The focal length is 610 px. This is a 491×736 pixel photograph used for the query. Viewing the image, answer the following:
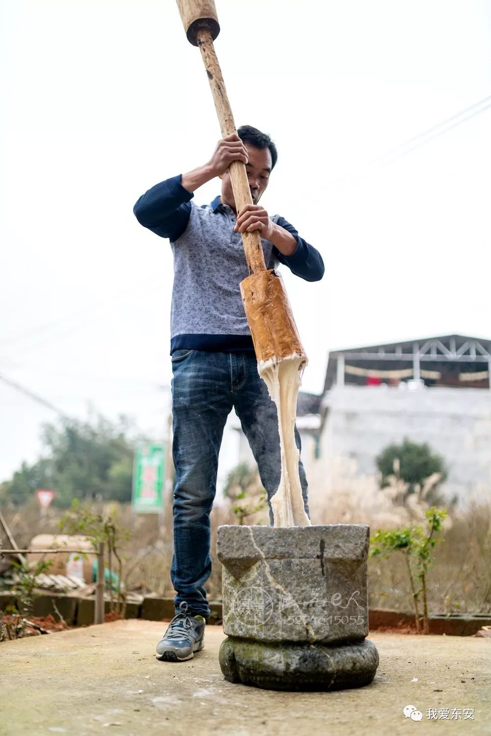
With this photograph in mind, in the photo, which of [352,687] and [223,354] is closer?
[352,687]

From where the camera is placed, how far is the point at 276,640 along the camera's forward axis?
1.68 meters

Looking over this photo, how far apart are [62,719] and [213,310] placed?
153cm

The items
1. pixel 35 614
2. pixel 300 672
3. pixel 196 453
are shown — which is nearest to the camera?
pixel 300 672

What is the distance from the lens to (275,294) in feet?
6.82

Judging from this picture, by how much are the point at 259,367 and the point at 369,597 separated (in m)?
2.81

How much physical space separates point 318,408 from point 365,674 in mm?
25025

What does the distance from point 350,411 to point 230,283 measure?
19.7 m

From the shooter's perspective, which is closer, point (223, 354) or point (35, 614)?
point (223, 354)

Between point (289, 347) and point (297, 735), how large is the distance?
3.71 ft

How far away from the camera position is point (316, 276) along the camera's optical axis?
266 cm

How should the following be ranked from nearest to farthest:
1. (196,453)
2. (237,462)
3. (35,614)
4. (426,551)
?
(196,453) < (426,551) < (35,614) < (237,462)

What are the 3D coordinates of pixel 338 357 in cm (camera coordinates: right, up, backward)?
(360, 42, -2375)

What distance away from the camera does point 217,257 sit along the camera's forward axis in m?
2.57

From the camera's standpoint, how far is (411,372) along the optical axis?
79.6 feet

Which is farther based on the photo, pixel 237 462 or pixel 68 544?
pixel 237 462

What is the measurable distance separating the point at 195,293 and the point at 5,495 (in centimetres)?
2658

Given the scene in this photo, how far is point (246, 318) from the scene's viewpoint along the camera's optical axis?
2490 millimetres

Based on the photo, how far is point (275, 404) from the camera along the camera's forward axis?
7.28ft

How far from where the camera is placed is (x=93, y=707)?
143 centimetres

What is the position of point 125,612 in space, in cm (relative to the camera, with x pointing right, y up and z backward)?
(-75, -152, -383)

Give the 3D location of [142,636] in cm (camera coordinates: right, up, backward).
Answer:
(-49, -126, -289)

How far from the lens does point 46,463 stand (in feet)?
124
